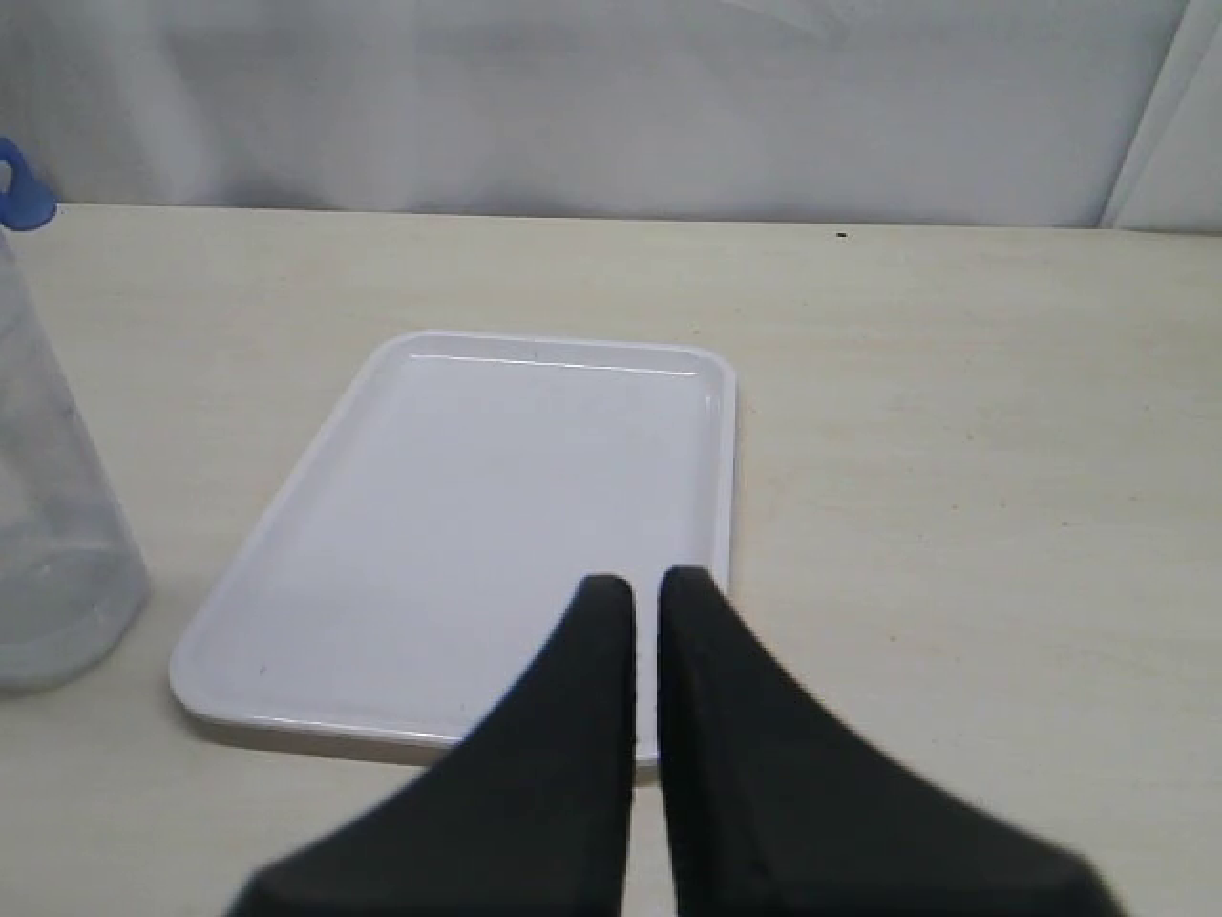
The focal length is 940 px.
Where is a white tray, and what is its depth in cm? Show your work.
Location: (480, 497)
Opposite edges: (253, 529), (730, 565)
Span in the image = sqrt((730 - 253)^2 + (565 - 529)^2) = 478 px
True span: about 20.5 cm
Distance from the camera = focal length * true span / span in the image = 940 * 20.5 / 478 = 40.3 cm
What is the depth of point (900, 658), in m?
0.36
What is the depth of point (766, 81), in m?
0.64
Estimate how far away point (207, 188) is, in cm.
71.8
